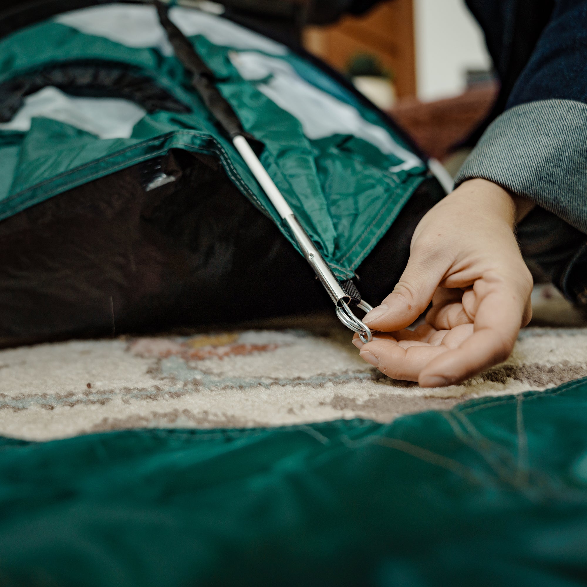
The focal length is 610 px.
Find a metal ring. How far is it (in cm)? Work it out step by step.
Position in the image: (354, 322)
Edge pixels: (338, 306), (371, 340)
Apparent size = √((371 − 338)² + (340 − 306)²) = 47 px
True size ≈ 3.0 cm
Distance = focal length × true size / apparent size = 610 × 3.0 / 47 = 38.9 cm
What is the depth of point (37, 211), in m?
0.437
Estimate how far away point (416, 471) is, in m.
0.280
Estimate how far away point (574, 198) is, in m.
0.410
